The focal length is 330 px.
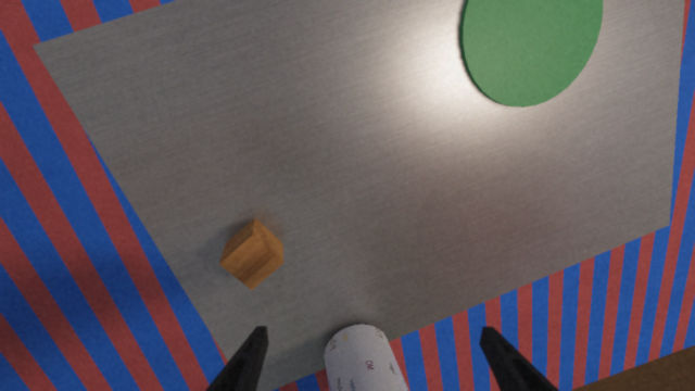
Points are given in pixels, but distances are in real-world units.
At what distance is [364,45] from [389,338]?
22.6 centimetres

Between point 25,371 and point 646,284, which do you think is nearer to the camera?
point 25,371

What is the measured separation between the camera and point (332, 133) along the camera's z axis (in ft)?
0.699

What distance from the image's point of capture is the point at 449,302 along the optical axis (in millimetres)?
278

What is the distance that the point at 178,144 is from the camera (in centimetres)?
19.7

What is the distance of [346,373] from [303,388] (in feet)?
0.254

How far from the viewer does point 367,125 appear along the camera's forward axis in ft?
0.709

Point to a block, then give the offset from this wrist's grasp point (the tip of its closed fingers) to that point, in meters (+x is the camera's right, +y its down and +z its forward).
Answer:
(252, 254), offset (-0.067, -0.015, 0.081)

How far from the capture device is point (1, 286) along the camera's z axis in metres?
0.203

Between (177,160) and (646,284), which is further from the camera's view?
(646,284)

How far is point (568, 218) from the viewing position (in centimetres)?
27.5

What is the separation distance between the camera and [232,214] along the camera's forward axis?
21.7 cm

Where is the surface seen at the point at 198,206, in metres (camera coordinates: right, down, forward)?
(-0.095, 0.007, 0.211)

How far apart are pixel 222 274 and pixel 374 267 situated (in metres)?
0.110

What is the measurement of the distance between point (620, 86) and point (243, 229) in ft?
0.952

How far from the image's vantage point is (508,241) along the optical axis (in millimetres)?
270

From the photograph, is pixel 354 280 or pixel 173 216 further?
pixel 354 280

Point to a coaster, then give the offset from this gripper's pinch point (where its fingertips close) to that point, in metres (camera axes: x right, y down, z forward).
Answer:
(527, 47), offset (0.108, -0.147, 0.097)

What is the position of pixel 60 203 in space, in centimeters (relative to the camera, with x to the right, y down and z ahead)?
(-17.0, 0.5, 19.5)
